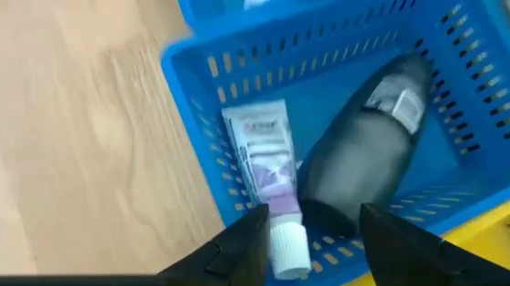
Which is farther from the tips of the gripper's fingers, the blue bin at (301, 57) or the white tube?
The blue bin.

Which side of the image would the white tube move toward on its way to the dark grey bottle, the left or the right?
Right.

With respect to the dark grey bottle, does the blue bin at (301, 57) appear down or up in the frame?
Up.

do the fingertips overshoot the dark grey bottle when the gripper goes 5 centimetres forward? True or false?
True.

